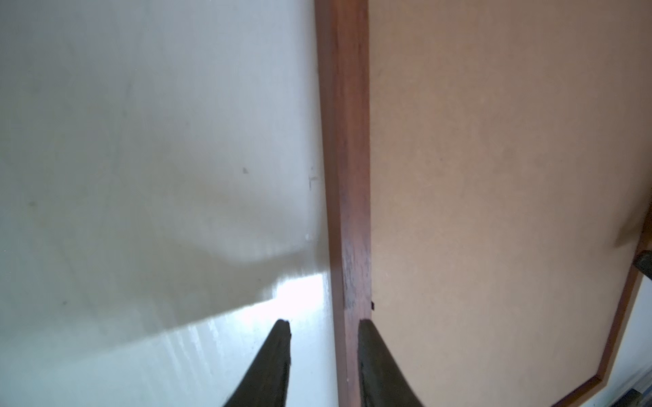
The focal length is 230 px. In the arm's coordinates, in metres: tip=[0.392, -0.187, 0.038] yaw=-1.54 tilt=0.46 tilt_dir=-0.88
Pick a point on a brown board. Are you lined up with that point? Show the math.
Brown board: pixel (510, 88)
Where the gripper would land: (307, 305)
Offset right in the image: about 0.122 m
Offset up in the image: about 0.104 m
Image right, in the arm's axes = (cos(yaw), sin(yaw)) = (cos(-1.54), sin(-1.54)) = (0.031, -1.000)
Image up, in the arm's axes = (-sin(yaw), cos(yaw)) = (1.000, 0.031)
Move = offset right * image right + offset up * image up = 0.122 * (0.031, -1.000) + 0.104 * (1.000, 0.031) = (0.108, -0.119) m
Target = tip + move = (0.392, -0.187) + (0.108, -0.119) = (0.500, -0.306) m
Distance to move = sqrt(0.108^2 + (-0.119)^2) = 0.161 m
Lined up (within 0.02 m)? 0.161 >= 0.02, so no
